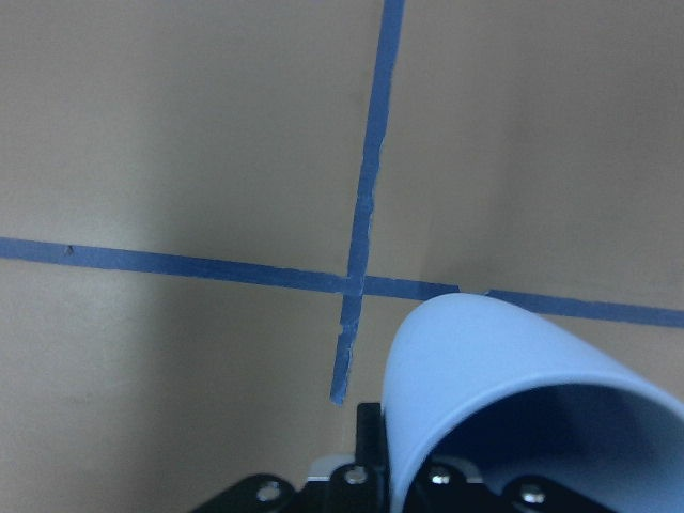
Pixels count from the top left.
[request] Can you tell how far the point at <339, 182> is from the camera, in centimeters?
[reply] 24.3 centimeters
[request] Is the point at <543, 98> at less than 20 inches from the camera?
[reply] Yes
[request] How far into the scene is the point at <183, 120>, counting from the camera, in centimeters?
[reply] 23.4 centimeters
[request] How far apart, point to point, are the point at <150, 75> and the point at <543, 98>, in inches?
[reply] 7.5 inches
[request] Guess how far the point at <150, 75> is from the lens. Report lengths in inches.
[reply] 9.1 inches
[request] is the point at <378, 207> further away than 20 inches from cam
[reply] No
